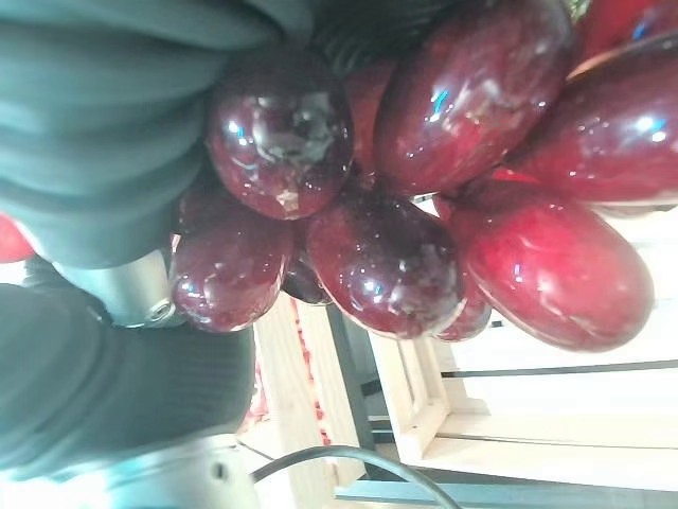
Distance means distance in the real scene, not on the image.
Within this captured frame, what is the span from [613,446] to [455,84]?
49.1cm

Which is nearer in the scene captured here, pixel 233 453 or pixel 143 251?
pixel 143 251

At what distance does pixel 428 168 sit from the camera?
67mm

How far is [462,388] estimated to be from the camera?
0.548m

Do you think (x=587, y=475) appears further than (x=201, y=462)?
Yes

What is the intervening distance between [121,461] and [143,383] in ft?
0.087

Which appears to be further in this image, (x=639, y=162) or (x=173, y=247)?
(x=173, y=247)

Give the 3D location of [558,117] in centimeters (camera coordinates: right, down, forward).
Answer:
(4.3, -2.9, 6.1)

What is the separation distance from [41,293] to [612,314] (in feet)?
0.486

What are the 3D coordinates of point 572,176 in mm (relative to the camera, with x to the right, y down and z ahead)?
(46, -18, 63)

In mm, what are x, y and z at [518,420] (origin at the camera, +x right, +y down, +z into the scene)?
(277, 210, 487)

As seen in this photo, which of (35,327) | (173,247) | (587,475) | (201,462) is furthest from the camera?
(587,475)

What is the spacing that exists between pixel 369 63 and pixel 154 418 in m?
0.130

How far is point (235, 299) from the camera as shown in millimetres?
73

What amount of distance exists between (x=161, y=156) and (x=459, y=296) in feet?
0.205

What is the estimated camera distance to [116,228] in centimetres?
6.3

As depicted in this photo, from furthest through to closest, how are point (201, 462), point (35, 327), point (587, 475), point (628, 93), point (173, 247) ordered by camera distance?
point (587, 475), point (201, 462), point (35, 327), point (173, 247), point (628, 93)

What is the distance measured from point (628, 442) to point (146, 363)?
1.642 ft

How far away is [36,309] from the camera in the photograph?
102 millimetres

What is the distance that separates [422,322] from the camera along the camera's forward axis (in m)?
0.069

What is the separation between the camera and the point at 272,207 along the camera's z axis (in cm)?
6.6

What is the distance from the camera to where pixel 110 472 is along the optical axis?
0.115 m

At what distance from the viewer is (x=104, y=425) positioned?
4.34 inches
